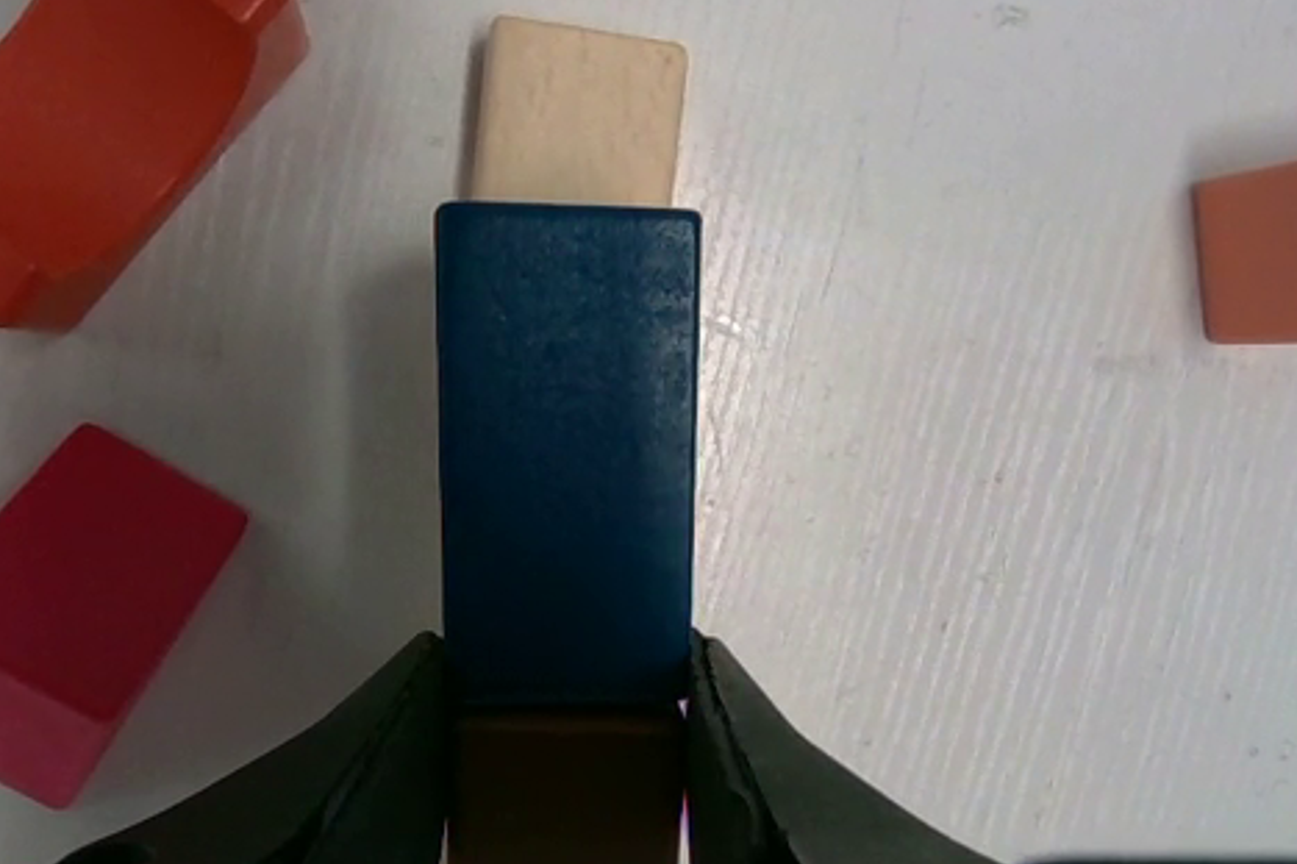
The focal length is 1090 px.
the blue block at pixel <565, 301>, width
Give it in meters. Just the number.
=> 0.029
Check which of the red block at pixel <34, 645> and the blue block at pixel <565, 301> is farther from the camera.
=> red block
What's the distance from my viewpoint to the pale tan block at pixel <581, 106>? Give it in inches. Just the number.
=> 6.3
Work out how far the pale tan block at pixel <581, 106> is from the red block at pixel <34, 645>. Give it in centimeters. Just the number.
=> 10.9
